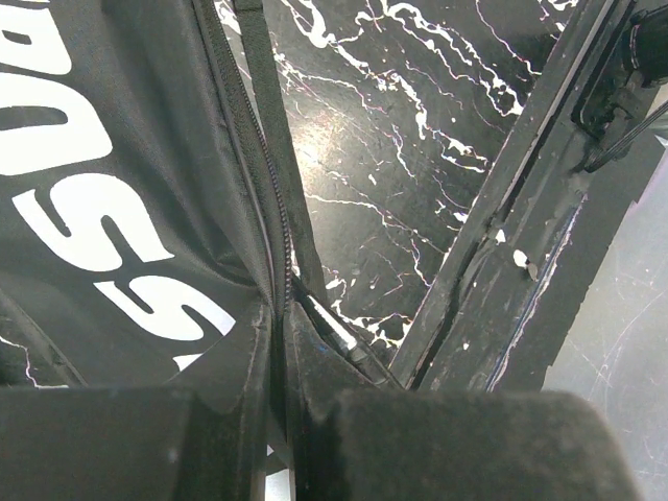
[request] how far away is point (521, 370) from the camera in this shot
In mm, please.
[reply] Estimated at 418 mm.
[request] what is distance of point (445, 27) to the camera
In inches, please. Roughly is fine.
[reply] It's roughly 14 in from the lens.
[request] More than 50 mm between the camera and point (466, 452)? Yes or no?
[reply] no
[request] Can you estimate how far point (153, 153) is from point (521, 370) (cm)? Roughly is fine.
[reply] About 35 cm.
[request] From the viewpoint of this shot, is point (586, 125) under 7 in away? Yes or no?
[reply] no
